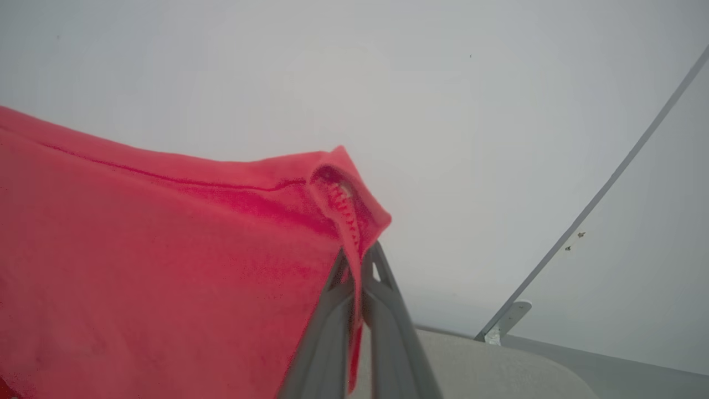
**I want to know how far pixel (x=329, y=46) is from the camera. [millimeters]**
310 millimeters

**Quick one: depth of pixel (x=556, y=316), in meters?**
0.628 meters

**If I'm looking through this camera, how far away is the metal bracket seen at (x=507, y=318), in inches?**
24.7 inches

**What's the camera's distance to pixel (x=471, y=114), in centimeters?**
33.5 centimeters

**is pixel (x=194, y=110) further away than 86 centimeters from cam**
no

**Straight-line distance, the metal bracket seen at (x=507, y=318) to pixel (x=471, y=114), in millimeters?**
524 millimeters

